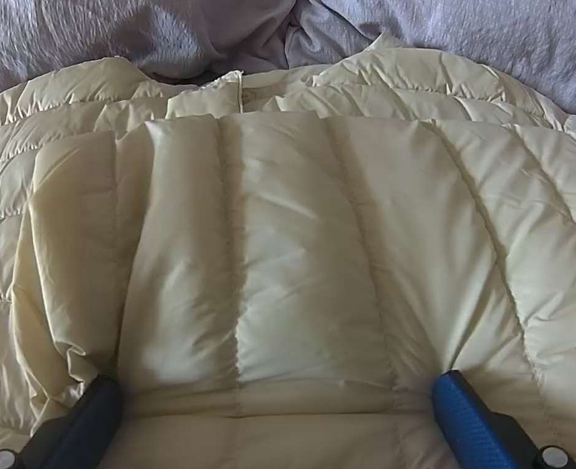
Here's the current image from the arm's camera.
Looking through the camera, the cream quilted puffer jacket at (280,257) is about 4.2 inches away.
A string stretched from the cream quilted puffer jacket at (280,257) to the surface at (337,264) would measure 0.6 inches.
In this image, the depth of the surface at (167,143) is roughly 4.9 inches.
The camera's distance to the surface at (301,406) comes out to 3.6 inches.
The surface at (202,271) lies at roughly 4.1 inches from the camera.
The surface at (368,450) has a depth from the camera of 3.2 inches.
